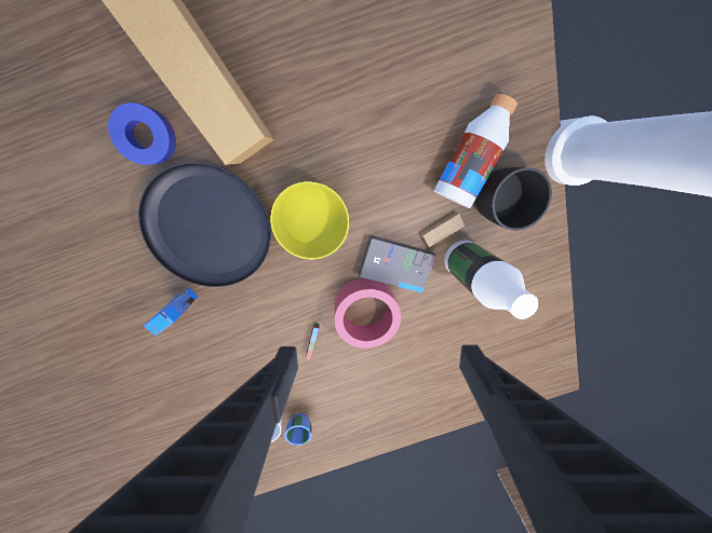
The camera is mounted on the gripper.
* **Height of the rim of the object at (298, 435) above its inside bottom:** 0.031 m
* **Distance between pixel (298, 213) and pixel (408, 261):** 0.177 m
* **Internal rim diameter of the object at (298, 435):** 0.041 m
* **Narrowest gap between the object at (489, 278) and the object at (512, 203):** 0.037 m
